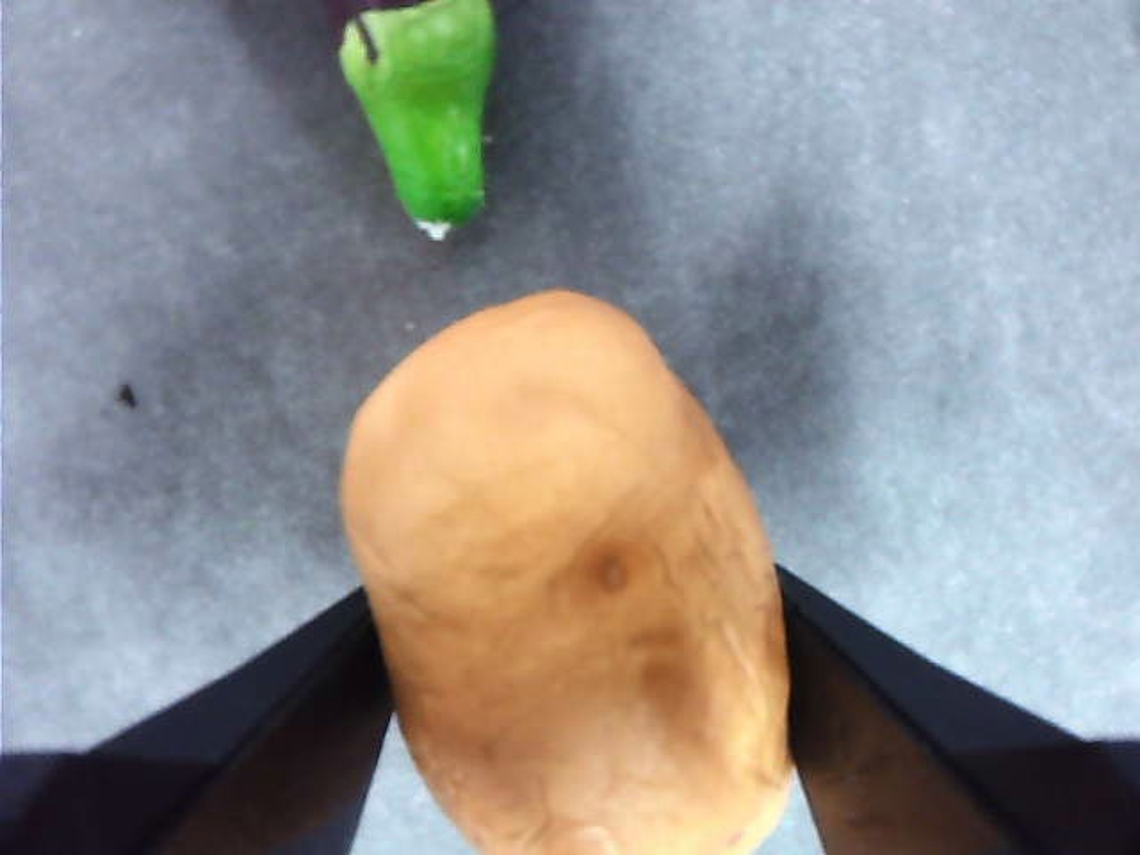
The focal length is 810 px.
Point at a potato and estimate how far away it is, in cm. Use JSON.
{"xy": [570, 569], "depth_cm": 9.5}
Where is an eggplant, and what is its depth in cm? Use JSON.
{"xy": [428, 105], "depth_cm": 11.6}
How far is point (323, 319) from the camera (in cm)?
14.1
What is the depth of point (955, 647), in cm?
16.7
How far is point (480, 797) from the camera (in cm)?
9.7
